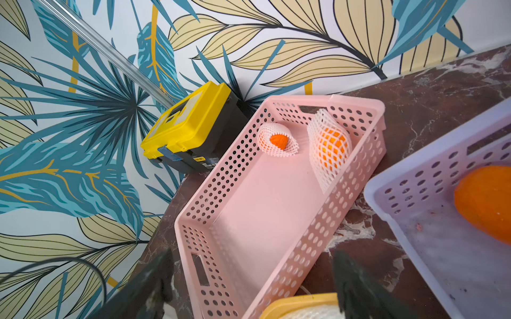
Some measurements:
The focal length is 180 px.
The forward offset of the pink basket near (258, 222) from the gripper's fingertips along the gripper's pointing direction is 197 mm.
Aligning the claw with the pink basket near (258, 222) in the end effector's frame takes 12 mm right and 172 mm down.
